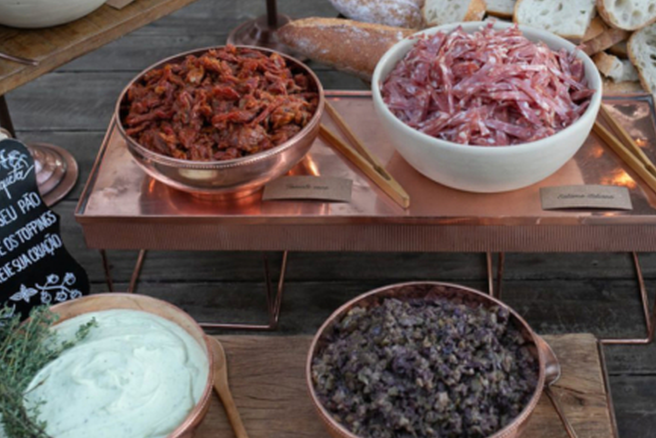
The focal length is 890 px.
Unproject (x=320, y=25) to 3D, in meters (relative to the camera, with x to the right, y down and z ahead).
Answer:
(-0.02, -0.53, 2.42)

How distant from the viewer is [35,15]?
6.38 feet

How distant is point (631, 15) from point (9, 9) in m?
1.49

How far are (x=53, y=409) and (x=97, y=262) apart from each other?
79cm

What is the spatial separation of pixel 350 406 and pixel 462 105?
61 cm

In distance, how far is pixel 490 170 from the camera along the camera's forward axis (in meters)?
1.62

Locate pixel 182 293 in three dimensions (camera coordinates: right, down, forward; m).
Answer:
(-0.33, 0.17, 2.10)

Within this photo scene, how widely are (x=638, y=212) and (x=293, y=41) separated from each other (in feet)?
3.82

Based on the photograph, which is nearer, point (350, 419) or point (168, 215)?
point (350, 419)

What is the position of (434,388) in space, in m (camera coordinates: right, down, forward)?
(0.17, 0.27, 1.40)

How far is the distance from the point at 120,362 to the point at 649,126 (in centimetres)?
119

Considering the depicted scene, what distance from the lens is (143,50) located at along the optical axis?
2.85 m

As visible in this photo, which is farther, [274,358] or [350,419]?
[274,358]

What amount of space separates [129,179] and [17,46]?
41 cm

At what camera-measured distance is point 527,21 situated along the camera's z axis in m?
2.33

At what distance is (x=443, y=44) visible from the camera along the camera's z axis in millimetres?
1780

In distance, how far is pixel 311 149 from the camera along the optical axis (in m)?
1.90

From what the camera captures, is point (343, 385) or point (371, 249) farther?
point (371, 249)

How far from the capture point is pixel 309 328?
1989mm

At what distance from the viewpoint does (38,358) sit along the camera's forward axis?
1.48 m

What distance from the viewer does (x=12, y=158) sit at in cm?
177
